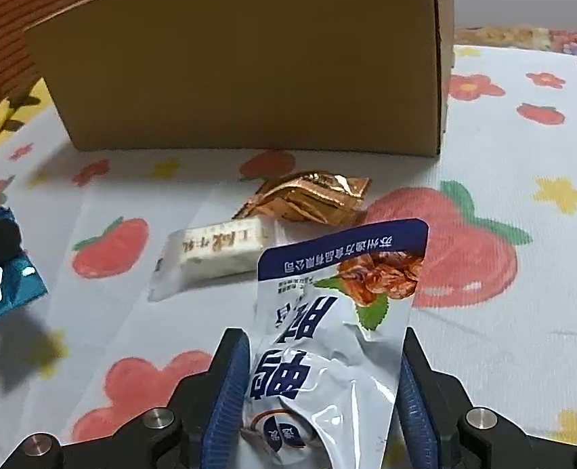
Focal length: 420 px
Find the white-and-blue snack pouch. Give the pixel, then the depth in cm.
column 336, row 299, 11.7 centimeters
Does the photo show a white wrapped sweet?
Yes
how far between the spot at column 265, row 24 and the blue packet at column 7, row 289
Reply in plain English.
I get 17.8 centimeters.
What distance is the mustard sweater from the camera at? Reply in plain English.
I don't see the mustard sweater anywhere in the frame.
